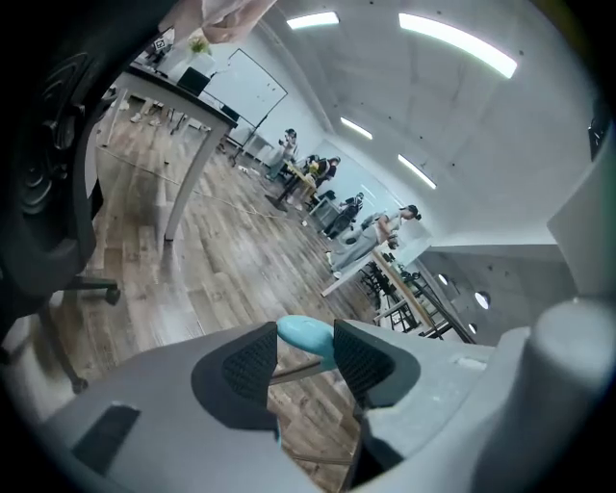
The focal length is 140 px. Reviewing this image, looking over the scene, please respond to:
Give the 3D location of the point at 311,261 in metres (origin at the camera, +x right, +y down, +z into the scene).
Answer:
(0.063, 0.176, 2.034)

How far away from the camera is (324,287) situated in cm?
178.5

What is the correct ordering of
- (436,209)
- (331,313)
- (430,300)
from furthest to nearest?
1. (436,209)
2. (430,300)
3. (331,313)

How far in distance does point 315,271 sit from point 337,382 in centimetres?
127.2

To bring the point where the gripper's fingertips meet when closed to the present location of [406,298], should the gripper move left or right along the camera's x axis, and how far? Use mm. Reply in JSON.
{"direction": "right", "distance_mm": 933}

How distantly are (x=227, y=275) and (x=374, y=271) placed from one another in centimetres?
349.3

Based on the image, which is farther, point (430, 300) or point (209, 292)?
point (430, 300)

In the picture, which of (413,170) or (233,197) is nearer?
(233,197)

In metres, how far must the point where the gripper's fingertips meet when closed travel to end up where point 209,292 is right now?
0.85

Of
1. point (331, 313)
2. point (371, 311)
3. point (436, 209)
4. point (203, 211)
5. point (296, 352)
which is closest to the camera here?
point (296, 352)

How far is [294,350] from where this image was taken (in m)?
0.85

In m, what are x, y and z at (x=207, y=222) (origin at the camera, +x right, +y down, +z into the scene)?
(-0.809, -0.213, 1.050)

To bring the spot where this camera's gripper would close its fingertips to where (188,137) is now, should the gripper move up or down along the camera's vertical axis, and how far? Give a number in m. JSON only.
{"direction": "up", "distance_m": 2.054}

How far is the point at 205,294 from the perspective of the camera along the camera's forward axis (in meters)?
0.69

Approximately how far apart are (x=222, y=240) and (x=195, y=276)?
42.6 cm

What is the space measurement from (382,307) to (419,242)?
3077 millimetres

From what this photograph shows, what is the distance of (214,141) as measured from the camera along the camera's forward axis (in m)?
0.48

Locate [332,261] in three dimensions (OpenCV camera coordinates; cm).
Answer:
(43.6, 21.3, 245.1)

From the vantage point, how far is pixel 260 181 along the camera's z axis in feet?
9.79

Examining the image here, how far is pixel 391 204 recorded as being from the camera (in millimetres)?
4176

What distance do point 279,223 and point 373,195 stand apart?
3.71 meters

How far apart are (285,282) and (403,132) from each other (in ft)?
16.00

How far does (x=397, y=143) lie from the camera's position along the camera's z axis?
11.331 feet

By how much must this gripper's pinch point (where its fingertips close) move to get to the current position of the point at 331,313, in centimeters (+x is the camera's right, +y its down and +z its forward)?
(25.9, 64.3, 137.9)

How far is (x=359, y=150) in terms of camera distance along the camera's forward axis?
4515mm

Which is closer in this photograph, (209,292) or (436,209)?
(209,292)

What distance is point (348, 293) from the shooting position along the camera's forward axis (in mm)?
2239
